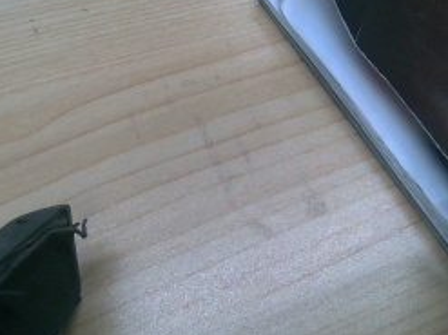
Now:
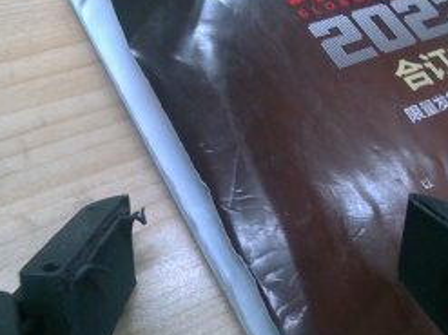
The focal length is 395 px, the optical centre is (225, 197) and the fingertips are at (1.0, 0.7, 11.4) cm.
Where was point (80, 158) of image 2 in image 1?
[303, 160]
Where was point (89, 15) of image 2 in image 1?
[289, 12]
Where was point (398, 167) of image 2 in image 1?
out of view
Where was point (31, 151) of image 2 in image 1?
[251, 153]
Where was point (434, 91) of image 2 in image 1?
out of view
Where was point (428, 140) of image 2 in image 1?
out of view
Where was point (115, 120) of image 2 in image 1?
[330, 121]
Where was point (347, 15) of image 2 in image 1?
out of view
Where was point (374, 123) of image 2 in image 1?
out of view
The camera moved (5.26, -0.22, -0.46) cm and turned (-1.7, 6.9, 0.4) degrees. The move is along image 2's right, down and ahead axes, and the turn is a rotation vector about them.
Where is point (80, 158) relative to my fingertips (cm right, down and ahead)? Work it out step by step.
In image 1: (303, 160)
Lens distortion: small
Without the rotation = (303, 160) rotated by (1.7, -6.9, -0.4) degrees = (254, 148)
Disparity in x = 254 - 80 = 174 px
Pixels from centre = 254 - 225 = 29 px
Depth = (focal length * move right - pixels from centre * move ahead) / disparity = (395 * 5.26 - 29 * (-0.46)) / 174 = (2077.7 - (-13.34)) / 174 = 2091.04 / 174 = 12.0 cm
Right of the camera = (x - centre x) * depth / focal length = (80 - 225) * 12.0 / 395 = -4.4 cm
Down from the camera = (y - centre y) * depth / focal length = (158 - 197) * 12.0 / 395 = -1.2 cm
Offset = (right, down, depth) - fingertips = (-4.4, -1.2, 12.0) - (1.0, 0.7, 11.4) = (-5.4, -1.9, 0.6) cm
Is that point where the fingertips would close? no
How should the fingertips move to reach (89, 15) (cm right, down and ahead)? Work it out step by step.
In image 1: (289, 12)
Lens distortion: small
Without the rotation = (289, 12) rotated by (1.7, -6.9, -0.4) degrees = (240, 0)
Disparity in x = 240 - 89 = 151 px
Pixels from centre = 240 - 225 = 15 px
Depth = (focal length * move right - pixels from centre * move ahead) / disparity = (395 * 5.26 - 15 * (-0.46)) / 151 = (2077.7 - (-6.9)) / 151 = 2084.6 / 151 = 13.8 cm
Right of the camera = (x - centre x) * depth / focal length = (89 - 225) * 13.8 / 395 = -4.8 cm
Down from the camera = (y - centre y) * depth / focal length = (15 - 197) * 13.8 / 395 = -6.4 cm
Offset = (right, down, depth) - fingertips = (-4.8, -6.4, 13.8) - (1.0, 0.7, 11.4) = (-5.8, -7.1, 2.4) cm
Is that point where the fingertips would close? no
